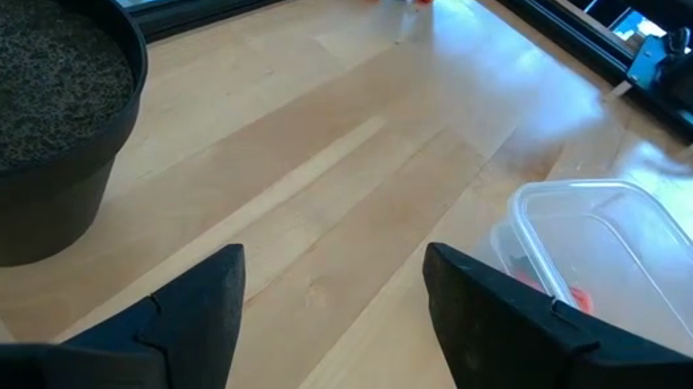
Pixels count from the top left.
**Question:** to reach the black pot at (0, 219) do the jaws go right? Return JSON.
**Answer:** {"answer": false}

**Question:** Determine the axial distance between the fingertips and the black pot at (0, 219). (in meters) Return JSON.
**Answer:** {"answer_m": 0.044}

